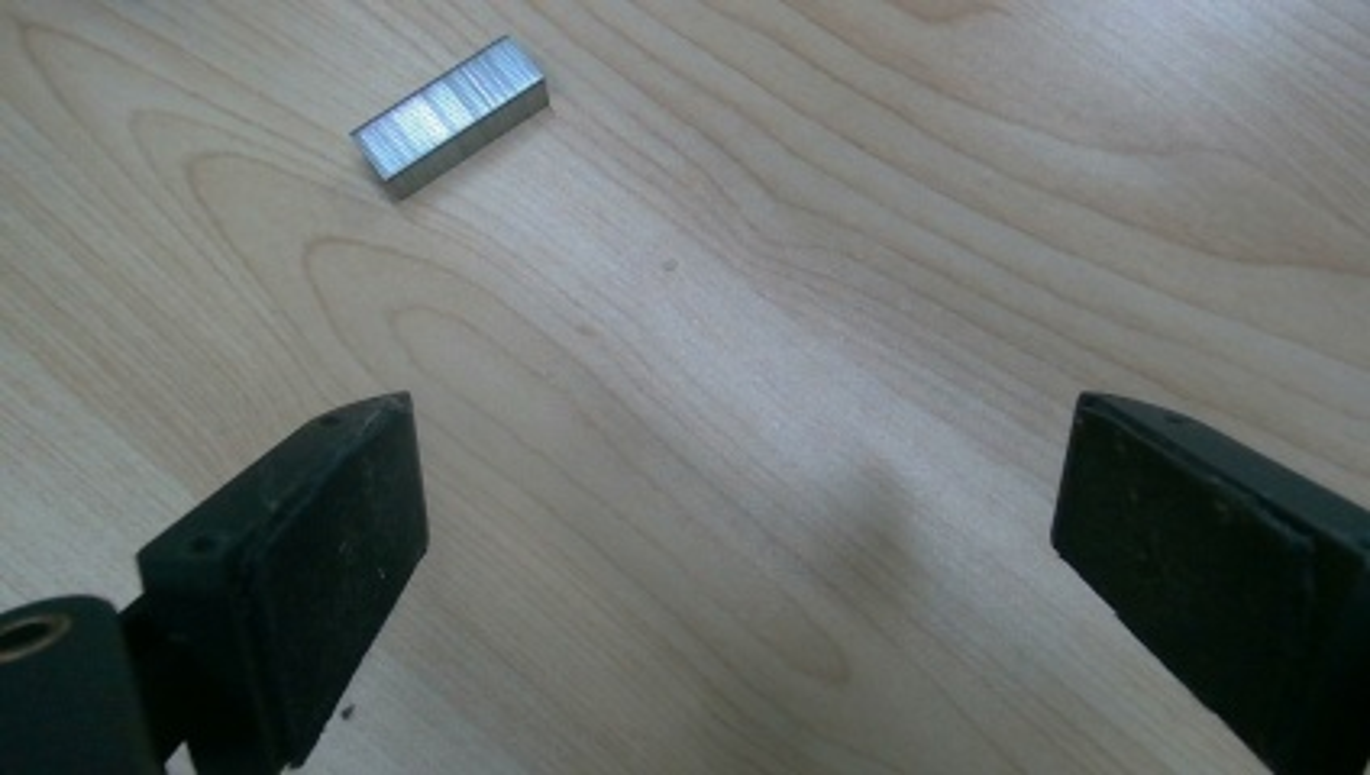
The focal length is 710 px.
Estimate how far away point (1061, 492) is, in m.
0.092
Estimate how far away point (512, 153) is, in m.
0.138
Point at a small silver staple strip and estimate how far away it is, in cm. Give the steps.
Position in the image: (476, 101)
Edge pixels: (374, 167), (535, 64)
Span in the image = sqrt((535 - 374)^2 + (167 - 64)^2) = 191 px
Actual span: about 3.6 cm
Distance = focal length * actual span / span in the image = 710 * 3.6 / 191 = 13.4 cm
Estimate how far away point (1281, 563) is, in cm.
6.3
